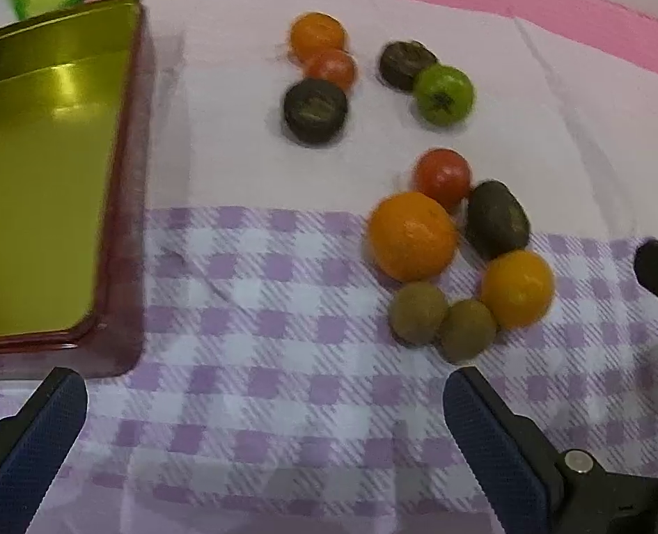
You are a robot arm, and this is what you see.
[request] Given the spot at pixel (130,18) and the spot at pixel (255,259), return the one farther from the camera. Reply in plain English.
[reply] That's the spot at pixel (130,18).
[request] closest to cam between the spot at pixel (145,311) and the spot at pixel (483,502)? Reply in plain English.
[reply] It looks like the spot at pixel (483,502) is nearer.
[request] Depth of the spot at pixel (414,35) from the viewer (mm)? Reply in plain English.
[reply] About 298 mm from the camera.
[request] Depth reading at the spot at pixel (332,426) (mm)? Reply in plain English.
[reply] About 164 mm from the camera.
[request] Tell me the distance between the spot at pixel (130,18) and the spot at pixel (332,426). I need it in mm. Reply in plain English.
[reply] The distance is about 277 mm.
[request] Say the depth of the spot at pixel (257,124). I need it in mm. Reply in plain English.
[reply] Approximately 234 mm.
